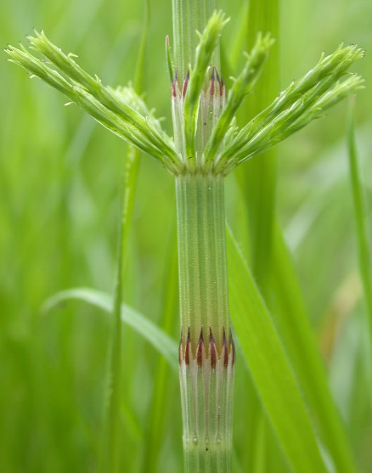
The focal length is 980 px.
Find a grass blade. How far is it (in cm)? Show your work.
Location: (126, 318)
Edge pixels: (62, 291), (177, 349)
Span in the image = sqrt((177 - 62)**2 + (349 - 291)**2) = 129 px
True span ~ 1.4 cm
Distance = focal length * true span / span in the image = 980 * 1.4 / 129 = 10.6 cm
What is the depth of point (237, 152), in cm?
7.5
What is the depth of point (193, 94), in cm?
7.0
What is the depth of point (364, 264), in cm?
10.5
